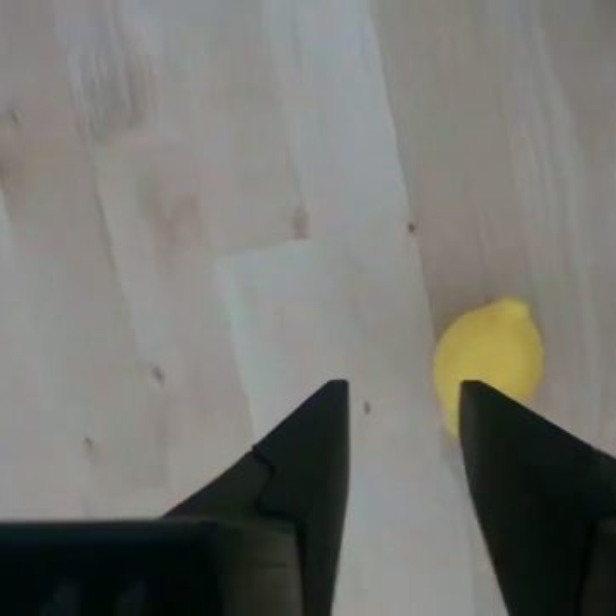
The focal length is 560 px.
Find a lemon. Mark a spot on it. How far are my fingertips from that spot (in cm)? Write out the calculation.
Where the fingertips would meet: at (410, 410), depth ≈ 11.0 cm
Lemon: at (486, 356), depth ≈ 21.1 cm
Ahead = object depth - fingertip depth = 21.1 - 11.0 = 10.1 cm
Right of the fingertips ≈ 3.9 cm
Down from the fingertips ≈ -0.3 cm
Distance = sqrt(ahead^2 + right^2 + down^2) = sqrt(10.1^2 + 3.9^2 + (-0.3)^2) = 10.8 cm
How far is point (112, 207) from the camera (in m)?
0.255
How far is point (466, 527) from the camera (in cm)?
25.5
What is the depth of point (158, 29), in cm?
24.8
